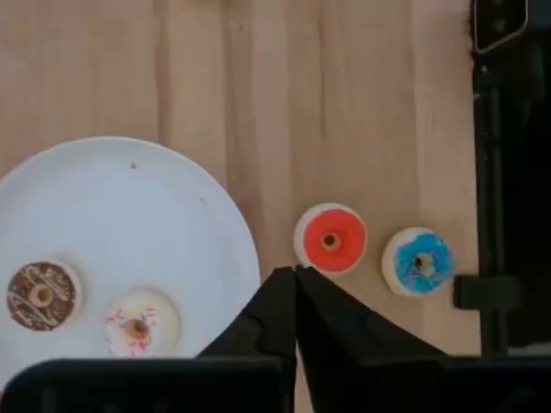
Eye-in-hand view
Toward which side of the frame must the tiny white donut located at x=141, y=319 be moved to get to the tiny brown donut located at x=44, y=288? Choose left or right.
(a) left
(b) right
(a) left
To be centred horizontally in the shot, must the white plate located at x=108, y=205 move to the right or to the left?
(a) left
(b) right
(b) right
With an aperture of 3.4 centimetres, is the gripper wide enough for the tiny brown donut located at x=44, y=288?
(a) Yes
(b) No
(b) No
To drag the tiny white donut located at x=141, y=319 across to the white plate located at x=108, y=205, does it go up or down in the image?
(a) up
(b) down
(a) up
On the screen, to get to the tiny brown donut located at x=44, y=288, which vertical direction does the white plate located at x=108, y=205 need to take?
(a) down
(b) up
(a) down
